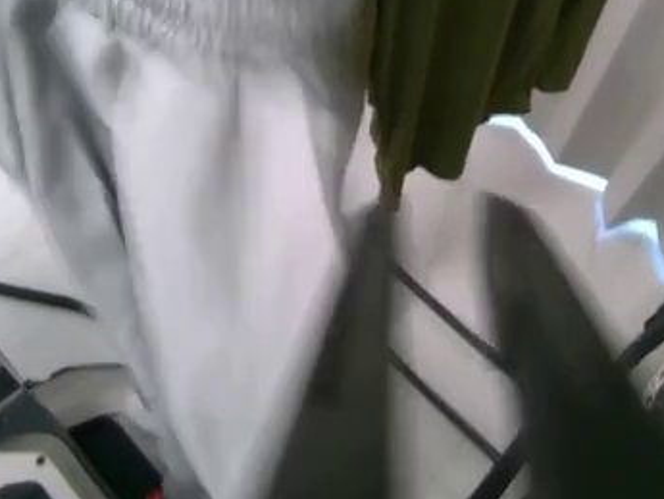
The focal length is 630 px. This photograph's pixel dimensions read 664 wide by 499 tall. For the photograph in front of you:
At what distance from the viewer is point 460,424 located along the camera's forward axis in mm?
1085

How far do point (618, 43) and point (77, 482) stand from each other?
3.690ft

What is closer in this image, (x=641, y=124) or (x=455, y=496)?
(x=455, y=496)

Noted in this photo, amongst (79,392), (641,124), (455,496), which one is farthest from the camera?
(641,124)

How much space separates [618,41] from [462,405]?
2.438ft

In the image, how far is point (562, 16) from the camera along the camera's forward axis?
0.67m

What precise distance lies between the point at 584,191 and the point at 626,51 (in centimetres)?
35.5

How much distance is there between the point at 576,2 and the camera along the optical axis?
2.156ft

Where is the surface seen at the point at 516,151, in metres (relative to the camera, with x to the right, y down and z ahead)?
(0.440, -0.233, 1.439)

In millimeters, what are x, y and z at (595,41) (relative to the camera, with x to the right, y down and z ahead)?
(521, -410, 1172)

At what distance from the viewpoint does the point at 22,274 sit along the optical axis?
3.855 feet

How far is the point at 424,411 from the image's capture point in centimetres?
109.4

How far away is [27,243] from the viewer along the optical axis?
1.21 meters

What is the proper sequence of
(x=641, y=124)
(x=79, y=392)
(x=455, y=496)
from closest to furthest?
1. (x=79, y=392)
2. (x=455, y=496)
3. (x=641, y=124)

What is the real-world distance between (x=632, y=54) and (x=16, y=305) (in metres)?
1.22

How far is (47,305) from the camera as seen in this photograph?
45.17 inches

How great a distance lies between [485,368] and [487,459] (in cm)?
16.6

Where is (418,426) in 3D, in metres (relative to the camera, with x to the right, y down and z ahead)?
(0.153, 0.306, 1.081)

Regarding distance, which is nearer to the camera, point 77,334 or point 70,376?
point 70,376

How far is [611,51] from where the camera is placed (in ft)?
3.79

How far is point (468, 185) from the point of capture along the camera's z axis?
4.504ft

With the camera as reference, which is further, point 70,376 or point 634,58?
point 634,58
